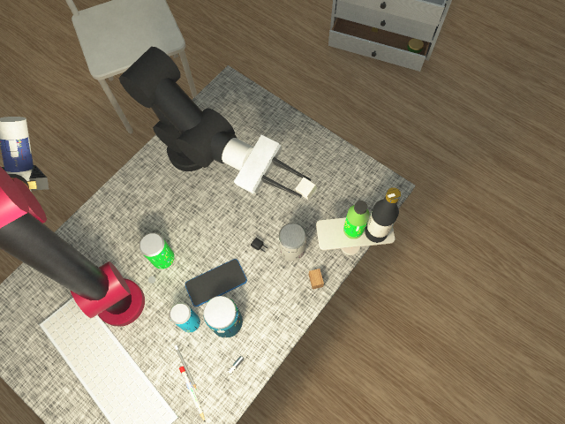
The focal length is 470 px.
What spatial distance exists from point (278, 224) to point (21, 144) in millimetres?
680

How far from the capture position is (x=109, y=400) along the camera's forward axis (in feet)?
3.83

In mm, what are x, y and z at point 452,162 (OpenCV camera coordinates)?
(858, -252, 2368)

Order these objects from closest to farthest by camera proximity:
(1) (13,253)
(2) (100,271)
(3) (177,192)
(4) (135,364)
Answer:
1. (1) (13,253)
2. (2) (100,271)
3. (4) (135,364)
4. (3) (177,192)

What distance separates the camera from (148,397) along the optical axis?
1172 millimetres

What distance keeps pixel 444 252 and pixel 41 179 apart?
1749mm

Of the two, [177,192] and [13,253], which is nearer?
[13,253]

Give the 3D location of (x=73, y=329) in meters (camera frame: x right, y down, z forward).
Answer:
(-0.552, 0.309, 1.240)

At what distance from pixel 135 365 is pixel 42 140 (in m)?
1.73

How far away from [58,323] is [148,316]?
23.5 centimetres

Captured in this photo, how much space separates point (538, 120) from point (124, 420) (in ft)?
7.82

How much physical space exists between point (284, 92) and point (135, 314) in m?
1.66

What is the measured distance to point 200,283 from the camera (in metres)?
1.29

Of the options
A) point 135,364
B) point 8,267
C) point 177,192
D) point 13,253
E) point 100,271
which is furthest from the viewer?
point 8,267

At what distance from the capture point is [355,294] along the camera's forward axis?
211.1 cm

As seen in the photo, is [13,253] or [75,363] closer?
[13,253]

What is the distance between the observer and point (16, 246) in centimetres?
77.3

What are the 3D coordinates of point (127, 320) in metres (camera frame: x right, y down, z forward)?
(-0.406, 0.284, 1.230)

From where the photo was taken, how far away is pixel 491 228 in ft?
7.30

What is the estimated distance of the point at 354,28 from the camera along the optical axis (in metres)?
2.70

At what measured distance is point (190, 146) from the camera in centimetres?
113.9

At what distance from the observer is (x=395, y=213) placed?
1070mm

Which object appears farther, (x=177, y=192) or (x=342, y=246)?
(x=177, y=192)
